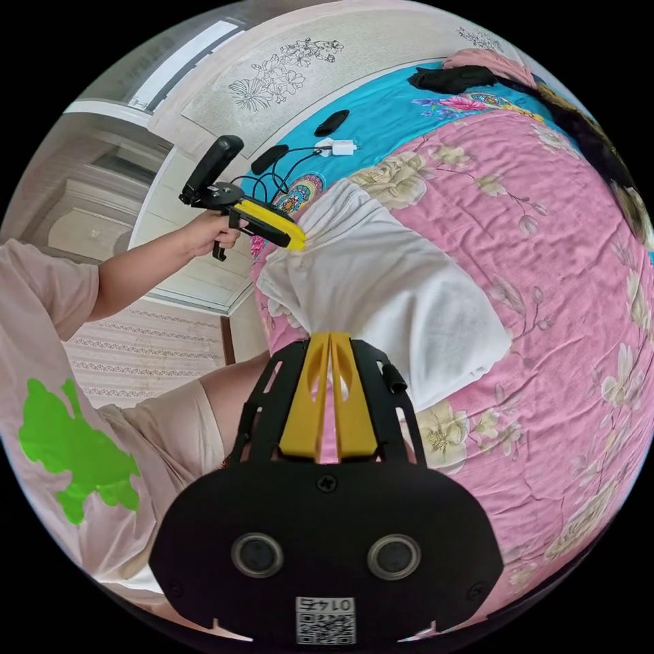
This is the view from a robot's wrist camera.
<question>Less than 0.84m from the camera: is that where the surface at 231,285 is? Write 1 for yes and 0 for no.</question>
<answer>0</answer>
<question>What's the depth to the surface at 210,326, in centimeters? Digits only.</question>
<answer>151.0</answer>
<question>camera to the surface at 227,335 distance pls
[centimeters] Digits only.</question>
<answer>159.6</answer>
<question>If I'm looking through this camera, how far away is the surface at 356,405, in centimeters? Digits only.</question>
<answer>7.3</answer>
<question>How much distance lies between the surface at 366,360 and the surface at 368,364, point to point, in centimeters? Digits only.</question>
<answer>0.3</answer>
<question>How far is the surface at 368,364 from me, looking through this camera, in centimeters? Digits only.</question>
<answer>9.1</answer>
